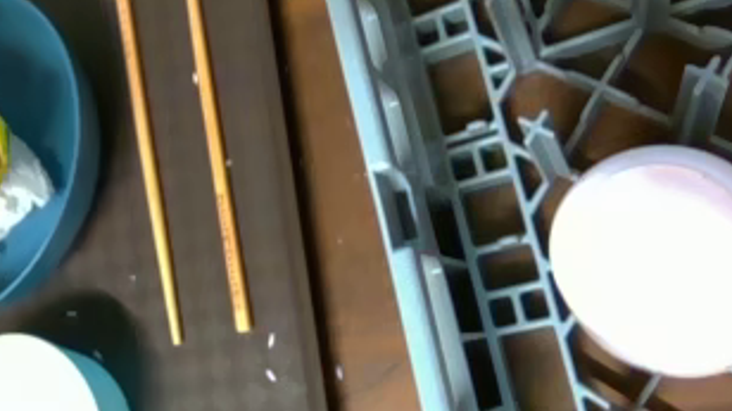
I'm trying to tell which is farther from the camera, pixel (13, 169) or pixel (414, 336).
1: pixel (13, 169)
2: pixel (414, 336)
1: pixel (13, 169)
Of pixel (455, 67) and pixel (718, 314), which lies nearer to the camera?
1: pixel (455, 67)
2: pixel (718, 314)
2: pixel (718, 314)
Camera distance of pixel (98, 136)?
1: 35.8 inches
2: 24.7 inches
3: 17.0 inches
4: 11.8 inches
3: 17.0 inches
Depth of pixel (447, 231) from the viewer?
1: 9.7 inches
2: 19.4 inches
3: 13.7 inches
3: 13.7 inches
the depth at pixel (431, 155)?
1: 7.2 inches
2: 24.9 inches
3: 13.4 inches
3: 13.4 inches
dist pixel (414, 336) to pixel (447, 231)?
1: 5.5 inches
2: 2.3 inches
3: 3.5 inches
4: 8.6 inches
3: 3.5 inches
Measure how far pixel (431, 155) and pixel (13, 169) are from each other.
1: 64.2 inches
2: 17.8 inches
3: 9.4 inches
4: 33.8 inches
3: 9.4 inches
